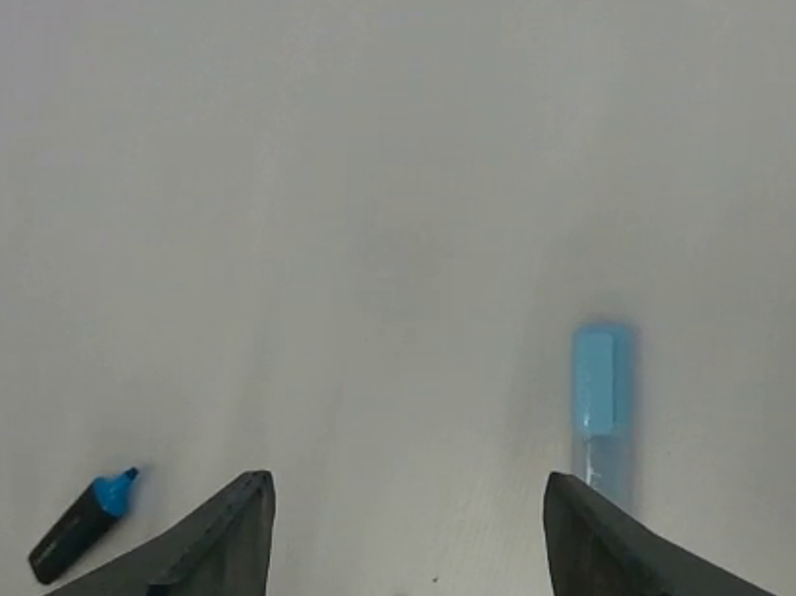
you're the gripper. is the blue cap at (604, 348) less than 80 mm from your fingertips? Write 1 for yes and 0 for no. 0
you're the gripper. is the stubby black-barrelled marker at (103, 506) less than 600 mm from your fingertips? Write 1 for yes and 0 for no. 1
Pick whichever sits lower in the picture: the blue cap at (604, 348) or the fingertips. the fingertips
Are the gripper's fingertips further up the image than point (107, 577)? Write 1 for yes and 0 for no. 1
